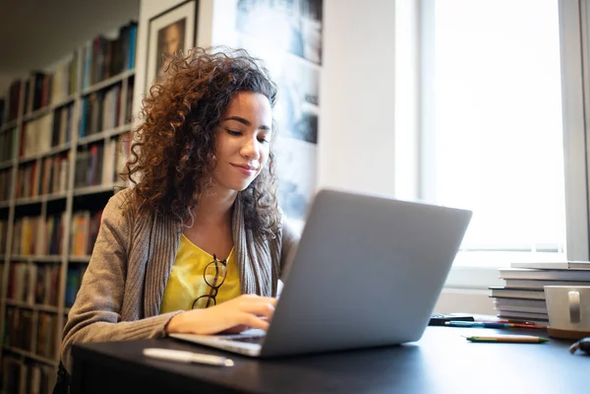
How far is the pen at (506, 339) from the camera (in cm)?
90.9
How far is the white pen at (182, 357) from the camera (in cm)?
60.1
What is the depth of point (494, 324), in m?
1.146
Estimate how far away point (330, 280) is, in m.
0.690
